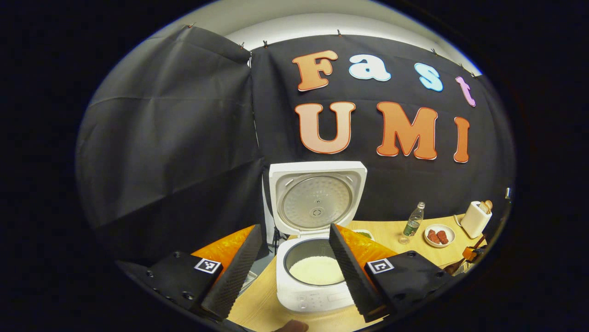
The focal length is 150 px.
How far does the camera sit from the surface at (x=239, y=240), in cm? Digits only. 10.9
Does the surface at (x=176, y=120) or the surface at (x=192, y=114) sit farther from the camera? surface at (x=192, y=114)
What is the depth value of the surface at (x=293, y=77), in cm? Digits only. 77.2
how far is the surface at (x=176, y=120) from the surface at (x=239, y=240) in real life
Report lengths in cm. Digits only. 60.5
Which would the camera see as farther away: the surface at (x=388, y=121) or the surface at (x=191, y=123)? surface at (x=388, y=121)
